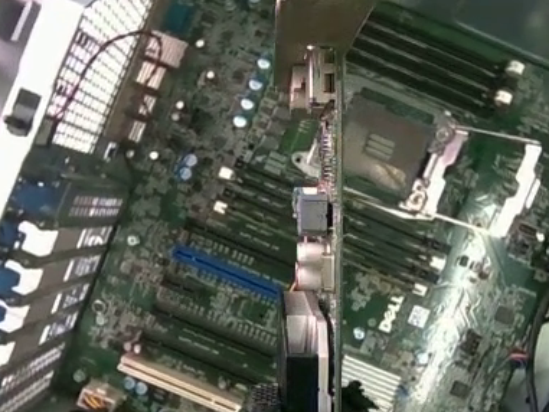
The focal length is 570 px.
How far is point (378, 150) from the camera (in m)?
0.377
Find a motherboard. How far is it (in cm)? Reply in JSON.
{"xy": [474, 146], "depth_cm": 37.8}
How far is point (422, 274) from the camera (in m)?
0.377
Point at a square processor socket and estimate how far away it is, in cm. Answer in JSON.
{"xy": [385, 144], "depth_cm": 37.7}
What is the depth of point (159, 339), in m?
0.380
